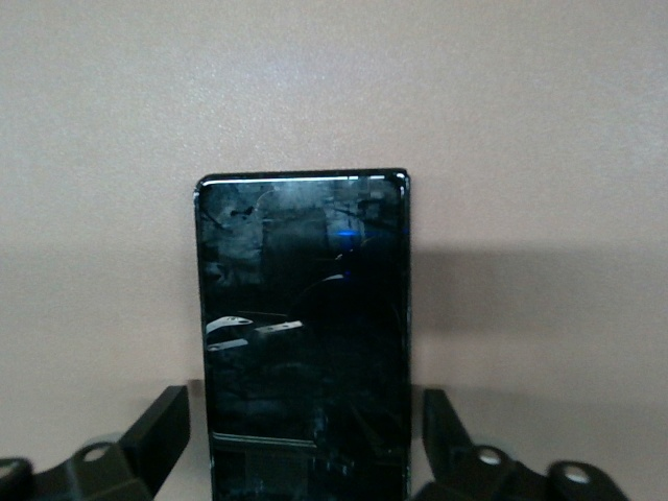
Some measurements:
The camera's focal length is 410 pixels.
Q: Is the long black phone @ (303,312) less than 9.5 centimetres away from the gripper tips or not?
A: yes
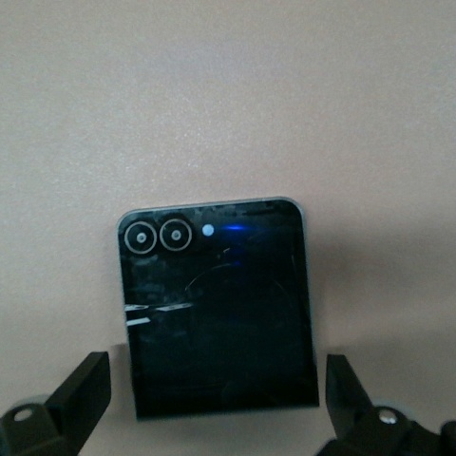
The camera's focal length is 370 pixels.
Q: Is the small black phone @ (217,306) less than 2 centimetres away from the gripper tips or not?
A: no
